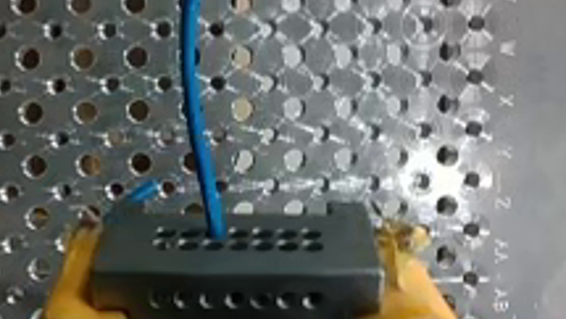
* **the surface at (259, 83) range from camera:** 30.5 cm
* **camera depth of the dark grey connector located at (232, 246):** 12.1 cm
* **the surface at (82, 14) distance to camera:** 29.4 cm
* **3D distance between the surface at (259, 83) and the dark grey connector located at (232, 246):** 18.8 cm
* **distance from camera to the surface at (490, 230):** 32.0 cm
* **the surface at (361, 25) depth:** 30.8 cm
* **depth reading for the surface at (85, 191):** 29.8 cm
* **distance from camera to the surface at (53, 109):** 29.5 cm
